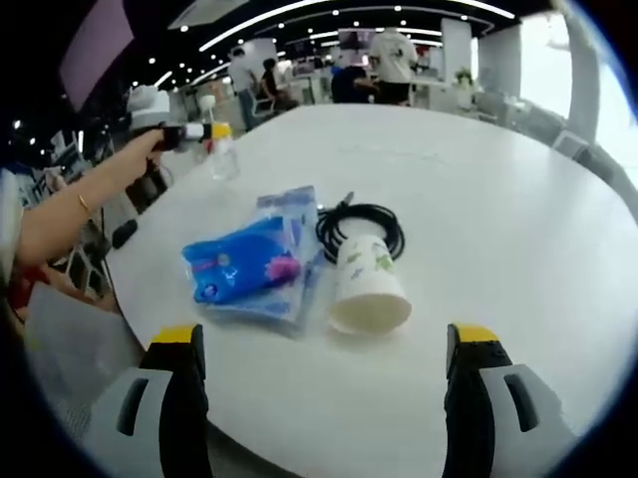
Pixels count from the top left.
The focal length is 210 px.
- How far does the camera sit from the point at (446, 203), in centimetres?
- 29.9 cm
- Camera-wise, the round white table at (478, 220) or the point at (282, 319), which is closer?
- the point at (282, 319)
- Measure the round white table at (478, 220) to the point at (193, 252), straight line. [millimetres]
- 396 mm
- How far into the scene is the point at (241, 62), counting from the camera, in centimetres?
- 235.1 cm
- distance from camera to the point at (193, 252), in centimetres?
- 21.1 cm
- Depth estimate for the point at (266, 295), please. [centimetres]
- 21.7 cm
